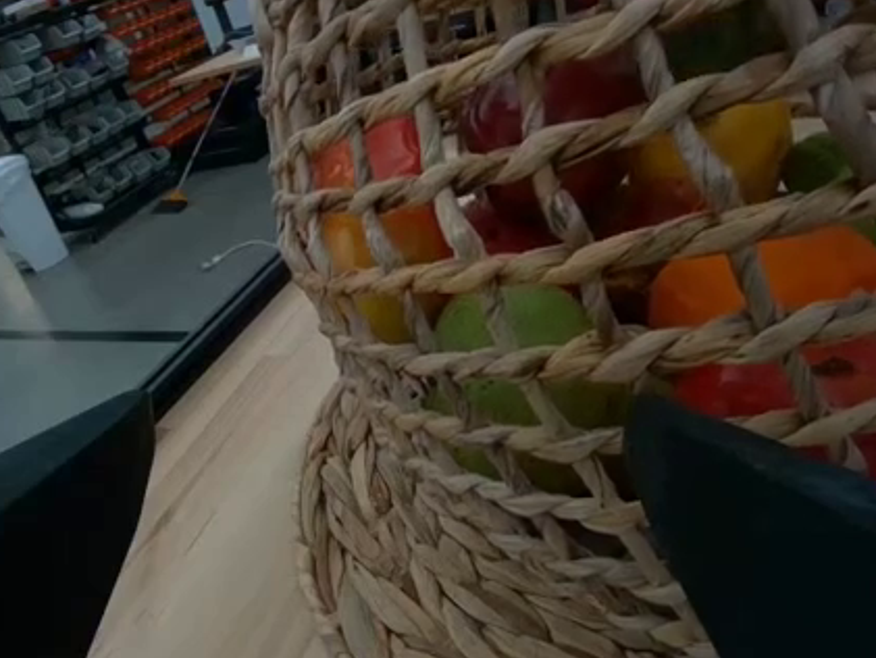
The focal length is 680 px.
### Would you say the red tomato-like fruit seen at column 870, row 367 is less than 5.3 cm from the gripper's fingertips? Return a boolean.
false

